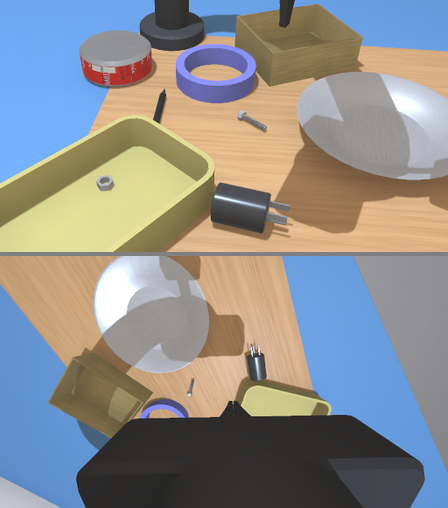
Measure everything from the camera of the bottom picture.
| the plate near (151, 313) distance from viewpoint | 10.4 inches |
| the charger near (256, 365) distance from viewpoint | 10.8 inches |
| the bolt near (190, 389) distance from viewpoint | 12.3 inches |
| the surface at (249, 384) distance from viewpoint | 11.7 inches |
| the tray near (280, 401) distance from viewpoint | 13.1 inches |
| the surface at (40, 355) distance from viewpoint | 11.3 inches |
